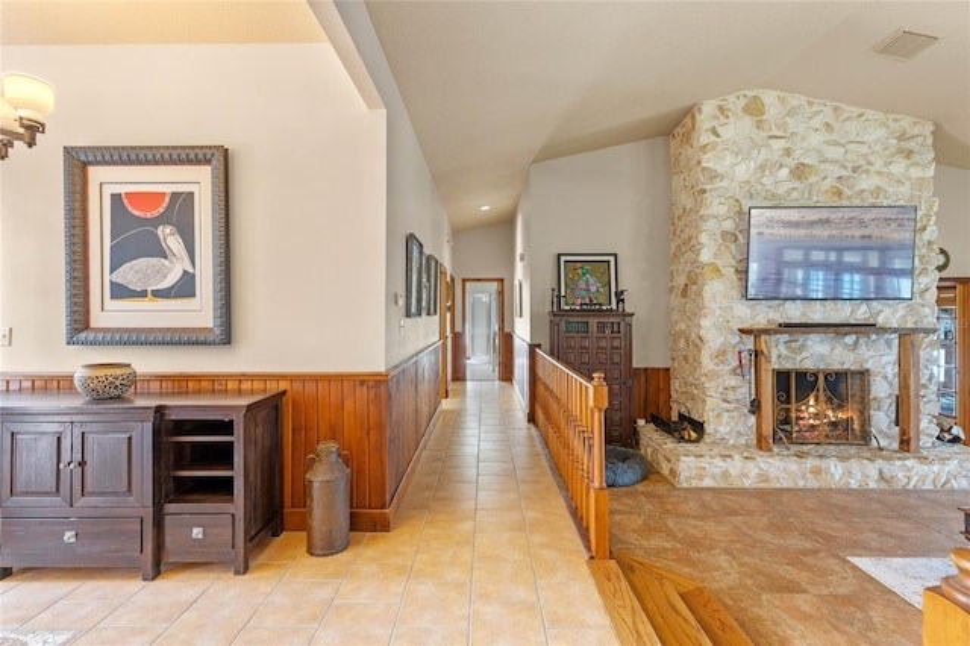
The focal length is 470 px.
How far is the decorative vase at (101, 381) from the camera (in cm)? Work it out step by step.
Edge pixels: (73, 382), (136, 379)
Physical span ≈ 32.2 cm
Apparent span = √((136 − 73)² + (382 − 379)²) = 63 px
Distance = focal length × physical span / apparent span = 470 × 32.2 / 63 = 240.2 cm
